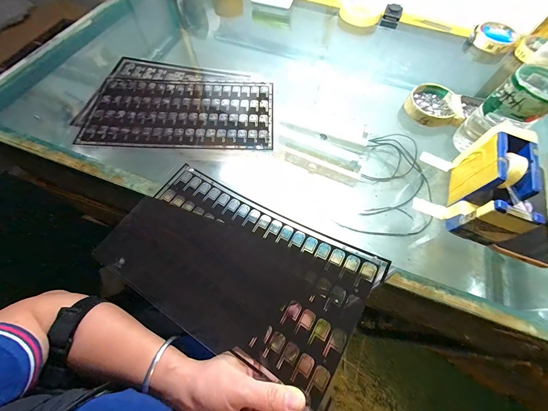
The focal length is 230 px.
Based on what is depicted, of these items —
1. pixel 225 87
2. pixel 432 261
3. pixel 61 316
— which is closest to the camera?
pixel 61 316

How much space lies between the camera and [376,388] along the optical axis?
0.886 metres

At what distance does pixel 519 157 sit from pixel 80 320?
52.1 centimetres

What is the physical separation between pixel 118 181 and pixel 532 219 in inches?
19.62

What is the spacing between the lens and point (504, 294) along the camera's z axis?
0.433 m

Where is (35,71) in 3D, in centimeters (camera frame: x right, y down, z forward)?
(-44.4, -25.1, 43.0)

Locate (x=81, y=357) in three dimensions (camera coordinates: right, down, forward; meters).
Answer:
(-0.192, 0.152, 0.231)

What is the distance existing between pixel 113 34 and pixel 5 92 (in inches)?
11.55

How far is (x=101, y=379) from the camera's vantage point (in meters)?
0.230

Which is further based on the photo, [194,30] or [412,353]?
[412,353]

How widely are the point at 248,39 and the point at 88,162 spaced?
2.383ft

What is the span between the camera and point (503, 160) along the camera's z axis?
263 millimetres

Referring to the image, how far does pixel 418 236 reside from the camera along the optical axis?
487mm

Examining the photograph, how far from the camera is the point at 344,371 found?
0.903m

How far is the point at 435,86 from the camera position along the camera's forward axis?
414mm

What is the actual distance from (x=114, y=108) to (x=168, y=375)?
1.316 feet

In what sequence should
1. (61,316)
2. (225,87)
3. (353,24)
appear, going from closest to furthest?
1. (61,316)
2. (225,87)
3. (353,24)

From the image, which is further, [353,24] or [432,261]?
[353,24]

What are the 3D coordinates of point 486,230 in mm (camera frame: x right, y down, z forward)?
(246, 29, 268)

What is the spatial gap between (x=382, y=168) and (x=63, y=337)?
626 mm

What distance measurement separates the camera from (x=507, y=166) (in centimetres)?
26.0

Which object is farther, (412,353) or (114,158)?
(412,353)

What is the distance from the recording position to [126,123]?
1.216ft
